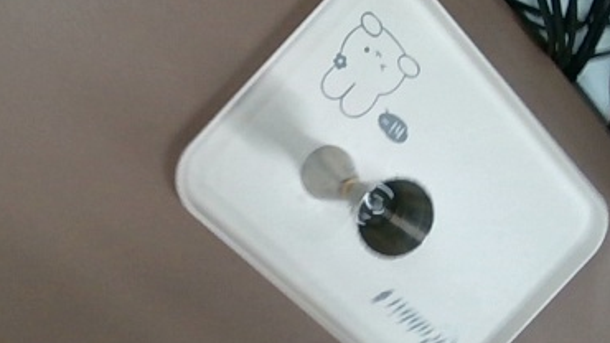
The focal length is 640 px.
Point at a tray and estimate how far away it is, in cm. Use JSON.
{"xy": [525, 261], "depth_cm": 52.1}
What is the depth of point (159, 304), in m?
0.46
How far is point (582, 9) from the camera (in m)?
0.47
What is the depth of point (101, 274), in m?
0.45
